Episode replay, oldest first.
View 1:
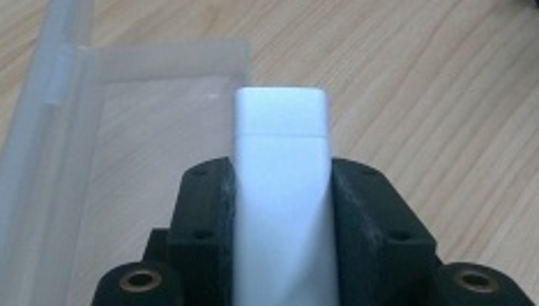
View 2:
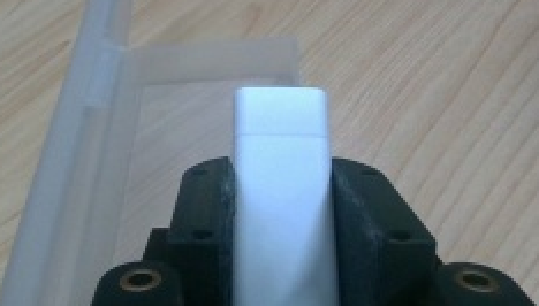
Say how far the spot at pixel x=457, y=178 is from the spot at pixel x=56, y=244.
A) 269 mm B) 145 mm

B

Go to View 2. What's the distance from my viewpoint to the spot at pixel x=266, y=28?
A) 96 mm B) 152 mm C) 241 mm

C

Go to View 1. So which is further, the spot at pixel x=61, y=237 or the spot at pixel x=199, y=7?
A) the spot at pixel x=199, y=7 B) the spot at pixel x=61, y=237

A

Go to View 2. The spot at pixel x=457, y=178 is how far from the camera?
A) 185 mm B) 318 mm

A

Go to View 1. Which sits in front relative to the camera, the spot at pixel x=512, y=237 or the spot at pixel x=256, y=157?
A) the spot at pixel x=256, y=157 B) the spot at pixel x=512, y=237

A

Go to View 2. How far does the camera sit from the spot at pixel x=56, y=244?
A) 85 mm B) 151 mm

A

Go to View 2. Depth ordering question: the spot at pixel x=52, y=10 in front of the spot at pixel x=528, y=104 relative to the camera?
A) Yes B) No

B

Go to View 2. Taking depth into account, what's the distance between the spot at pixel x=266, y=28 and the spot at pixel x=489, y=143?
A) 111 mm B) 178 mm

A

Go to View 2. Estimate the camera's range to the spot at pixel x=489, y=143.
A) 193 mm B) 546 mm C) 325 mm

A

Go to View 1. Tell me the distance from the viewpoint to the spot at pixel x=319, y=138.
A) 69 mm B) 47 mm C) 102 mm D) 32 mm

C

